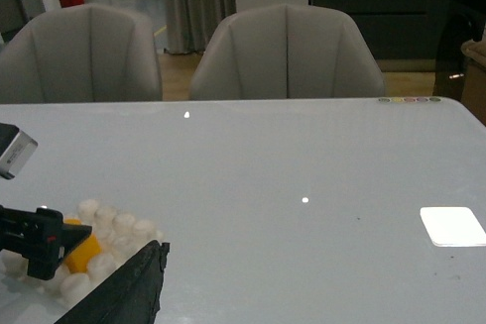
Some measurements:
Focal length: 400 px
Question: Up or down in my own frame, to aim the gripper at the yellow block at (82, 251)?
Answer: down

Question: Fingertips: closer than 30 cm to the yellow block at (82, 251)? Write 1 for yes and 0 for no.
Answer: 0

